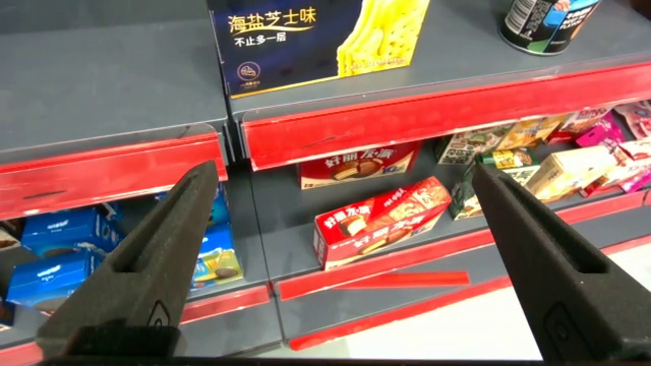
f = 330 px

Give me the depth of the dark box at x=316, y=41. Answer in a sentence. The dark box at x=316, y=41 lies at roughly 0.259 m from the camera.
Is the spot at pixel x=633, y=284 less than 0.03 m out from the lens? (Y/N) N
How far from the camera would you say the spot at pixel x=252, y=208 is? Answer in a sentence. Relative to the camera, the spot at pixel x=252, y=208 sits at a depth of 0.671 m.
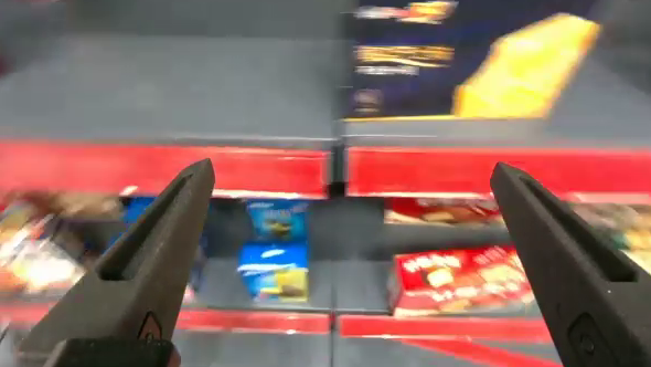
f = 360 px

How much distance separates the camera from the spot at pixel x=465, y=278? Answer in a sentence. The spot at pixel x=465, y=278 lies at roughly 0.531 m from the camera.
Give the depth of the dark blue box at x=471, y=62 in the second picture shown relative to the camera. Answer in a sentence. From where the picture was taken, the dark blue box at x=471, y=62 in the second picture shown is about 0.260 m away.
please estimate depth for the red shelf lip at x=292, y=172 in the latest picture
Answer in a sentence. Relative to the camera, the red shelf lip at x=292, y=172 in the latest picture sits at a depth of 0.309 m.
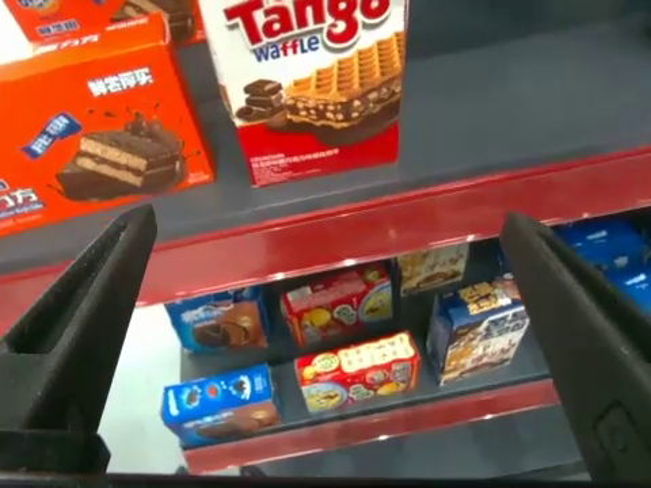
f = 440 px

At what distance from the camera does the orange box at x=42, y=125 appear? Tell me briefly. The orange box at x=42, y=125 sits 0.238 m from the camera.
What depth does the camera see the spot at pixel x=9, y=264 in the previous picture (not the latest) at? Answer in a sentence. Relative to the camera, the spot at pixel x=9, y=264 in the previous picture (not the latest) sits at a depth of 0.542 m.
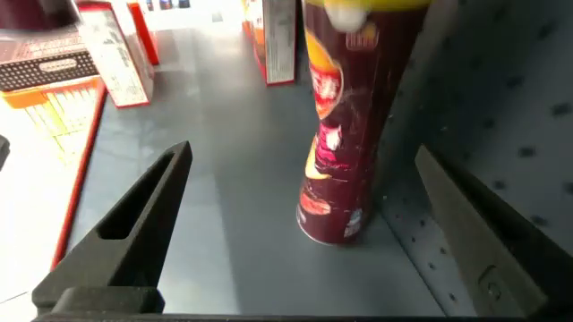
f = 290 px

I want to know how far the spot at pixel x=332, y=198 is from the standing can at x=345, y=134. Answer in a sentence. A string stretched from the spot at pixel x=332, y=198 to the standing can at x=345, y=134 would measure 0.062 m.
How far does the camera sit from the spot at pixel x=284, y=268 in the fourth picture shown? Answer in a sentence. The z-distance from the camera to the spot at pixel x=284, y=268 in the fourth picture shown is 0.261 m.
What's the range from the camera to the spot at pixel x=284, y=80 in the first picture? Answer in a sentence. The spot at pixel x=284, y=80 in the first picture appears at a camera distance of 0.281 m.
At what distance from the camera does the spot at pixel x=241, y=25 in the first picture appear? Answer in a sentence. As far as I can tell, the spot at pixel x=241, y=25 in the first picture is 0.233 m from the camera.
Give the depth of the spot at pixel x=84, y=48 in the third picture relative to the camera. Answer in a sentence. The camera sees the spot at pixel x=84, y=48 in the third picture at a depth of 0.226 m.
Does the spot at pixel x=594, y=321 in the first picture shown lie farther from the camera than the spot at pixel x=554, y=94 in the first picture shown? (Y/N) N
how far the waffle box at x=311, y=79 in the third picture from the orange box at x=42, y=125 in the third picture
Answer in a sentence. The orange box at x=42, y=125 in the third picture lies at a distance from the waffle box at x=311, y=79 in the third picture of about 0.150 m.
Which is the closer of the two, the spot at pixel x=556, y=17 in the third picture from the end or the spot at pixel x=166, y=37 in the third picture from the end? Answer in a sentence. In the comparison between the spot at pixel x=556, y=17 in the third picture from the end and the spot at pixel x=166, y=37 in the third picture from the end, the closer to the camera is the spot at pixel x=556, y=17 in the third picture from the end.
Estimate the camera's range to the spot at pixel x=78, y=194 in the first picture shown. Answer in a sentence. The distance between the lens and the spot at pixel x=78, y=194 in the first picture shown is 0.262 m.
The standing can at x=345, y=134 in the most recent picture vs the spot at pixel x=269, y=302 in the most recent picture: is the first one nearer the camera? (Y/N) Y
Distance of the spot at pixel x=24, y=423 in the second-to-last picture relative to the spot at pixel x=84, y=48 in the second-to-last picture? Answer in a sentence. The straight-line distance between the spot at pixel x=84, y=48 in the second-to-last picture and the spot at pixel x=24, y=423 in the second-to-last picture is 0.223 m.
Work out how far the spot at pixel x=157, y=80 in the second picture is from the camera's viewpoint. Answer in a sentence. The spot at pixel x=157, y=80 in the second picture has a depth from the camera of 0.339 m.
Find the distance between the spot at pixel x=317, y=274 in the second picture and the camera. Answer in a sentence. Seen from the camera, the spot at pixel x=317, y=274 in the second picture lies at a depth of 0.646 m.
